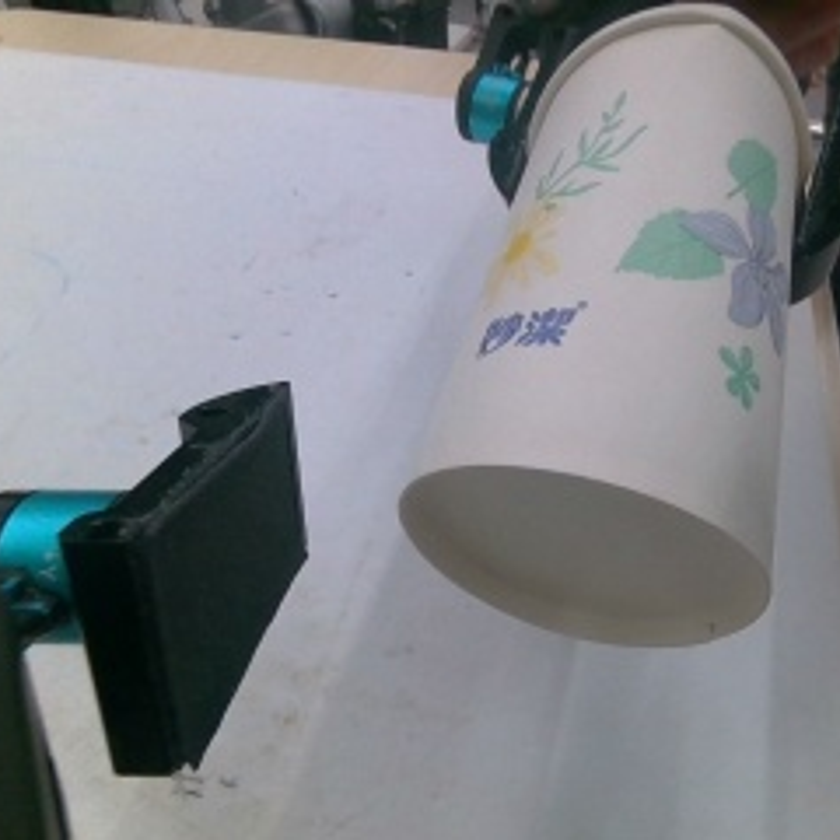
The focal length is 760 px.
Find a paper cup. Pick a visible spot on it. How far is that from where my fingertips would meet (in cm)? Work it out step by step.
Where the fingertips would meet: pixel (586, 470), depth ≈ 11.4 cm
Paper cup: pixel (586, 505), depth ≈ 9.6 cm
Ahead = object depth − fingertip depth = 9.6 − 11.4 = -1.8 cm
Right of the fingertips ≈ -0.1 cm
Down from the fingertips ≈ 0.3 cm
Straight-line distance = √(ahead² + right² + down²) = √((-1.8)² + (-0.1)² + 0.3²) = 1.8 cm
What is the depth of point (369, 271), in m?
0.324
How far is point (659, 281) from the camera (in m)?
0.106
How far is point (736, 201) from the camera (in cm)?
11.7
